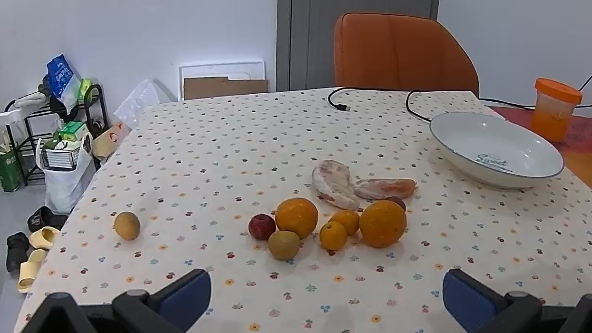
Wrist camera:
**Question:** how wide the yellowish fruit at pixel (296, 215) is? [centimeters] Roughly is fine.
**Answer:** 4 cm

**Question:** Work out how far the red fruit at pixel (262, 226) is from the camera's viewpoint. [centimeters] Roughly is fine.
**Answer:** 32 cm

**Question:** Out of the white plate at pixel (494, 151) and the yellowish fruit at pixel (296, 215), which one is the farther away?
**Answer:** the white plate

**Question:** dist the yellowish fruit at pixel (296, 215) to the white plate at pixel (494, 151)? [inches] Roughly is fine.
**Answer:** 14 in

